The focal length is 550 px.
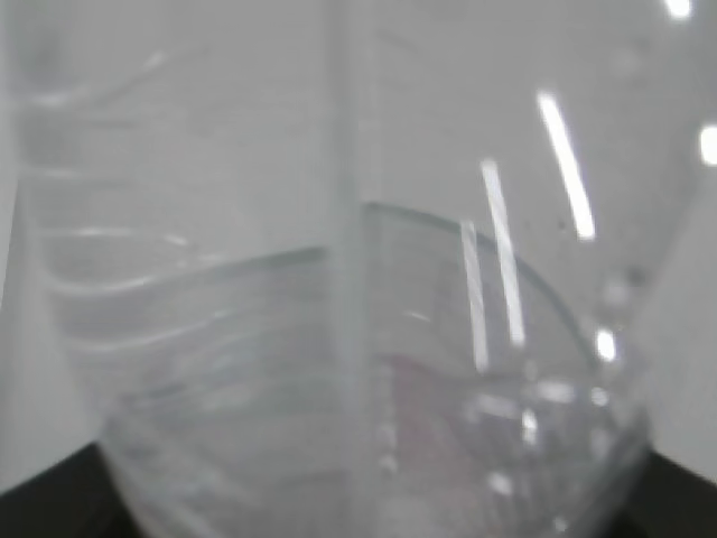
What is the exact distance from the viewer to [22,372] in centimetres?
43.1

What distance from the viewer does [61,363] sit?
430 millimetres

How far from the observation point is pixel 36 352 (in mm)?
435

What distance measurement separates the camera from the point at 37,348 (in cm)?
43.5

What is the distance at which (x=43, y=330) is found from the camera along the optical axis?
1.440ft

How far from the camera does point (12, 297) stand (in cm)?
44.7

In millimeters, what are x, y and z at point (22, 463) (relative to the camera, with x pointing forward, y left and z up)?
(413, 253, -161)

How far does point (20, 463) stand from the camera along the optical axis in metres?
0.413

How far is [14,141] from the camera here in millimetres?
461

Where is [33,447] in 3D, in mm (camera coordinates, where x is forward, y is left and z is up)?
(416, 246, -150)

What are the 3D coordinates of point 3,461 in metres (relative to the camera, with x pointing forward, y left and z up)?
(0.414, 0.268, -0.159)

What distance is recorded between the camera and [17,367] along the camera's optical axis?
43.2 cm
